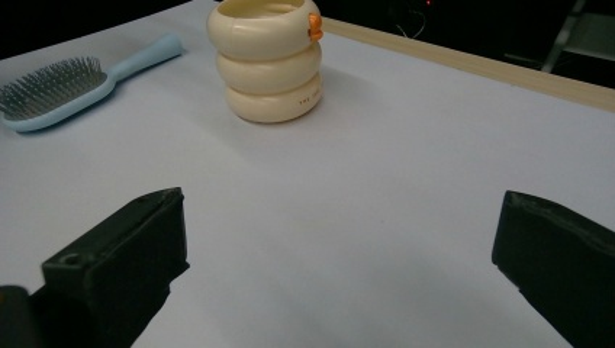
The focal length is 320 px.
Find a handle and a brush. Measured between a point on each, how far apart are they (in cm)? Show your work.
Handle: at (166, 48), depth ≈ 43.1 cm
Brush: at (58, 90), depth ≈ 35.3 cm
Difference in the image plane ≈ 11.7 cm
Depth difference = 43.1 − 35.3 = 7.8 cm
Straight-line distance = √(difference in the image plane² + depth difference²) = √(11.7² + 7.8²) = 14.1 cm
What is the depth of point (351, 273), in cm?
19.6
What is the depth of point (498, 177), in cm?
24.4
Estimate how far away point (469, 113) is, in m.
0.31
